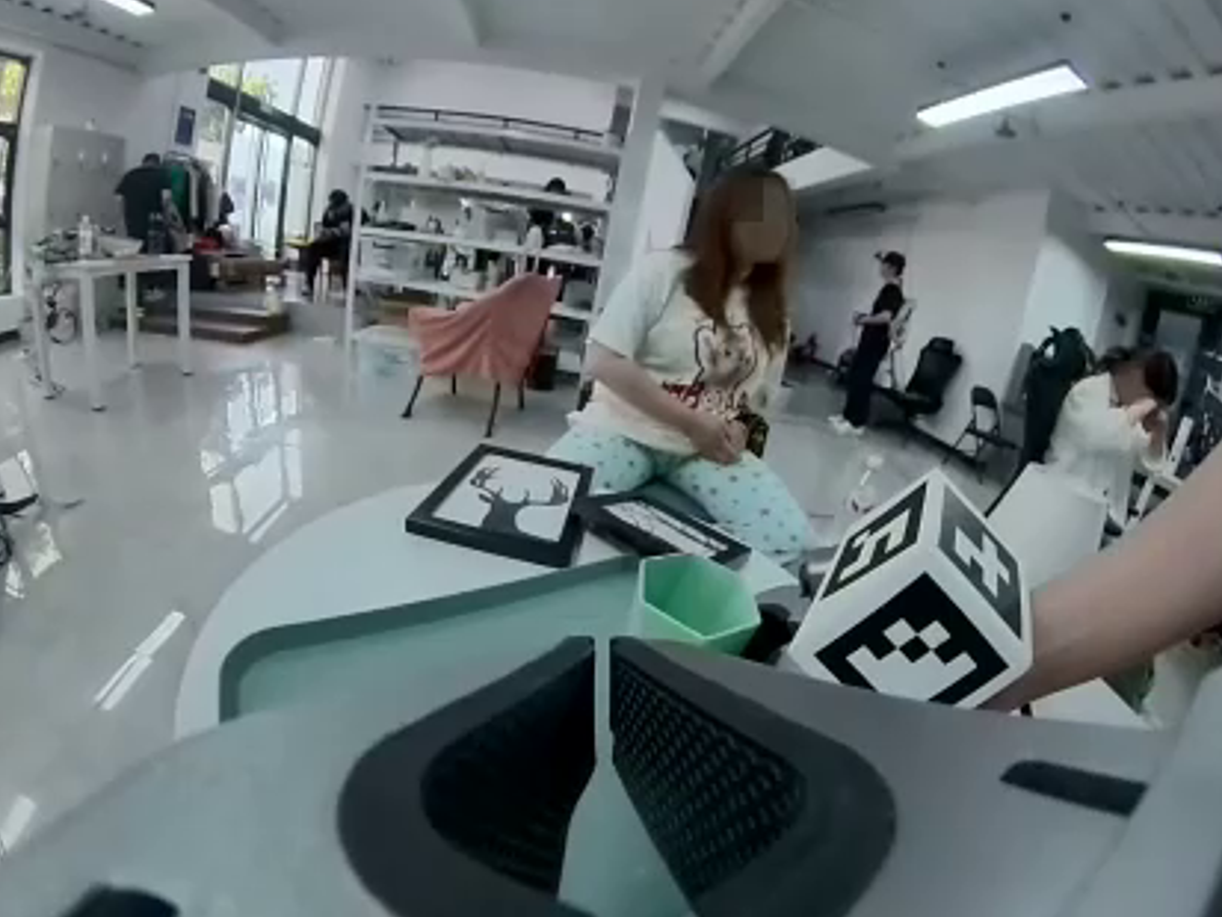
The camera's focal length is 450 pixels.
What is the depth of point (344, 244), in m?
3.99
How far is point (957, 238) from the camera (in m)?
3.73
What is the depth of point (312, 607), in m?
0.27
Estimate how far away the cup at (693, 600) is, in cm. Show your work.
Physical size ≈ 6.8 cm
Endpoints: (638, 591), (758, 612)
Size in the image = √((758 - 638)² + (612 - 591)²) = 122 px
Depth = focal length · physical size / size in the image = 450 · 6.8 / 122 = 25.1 cm
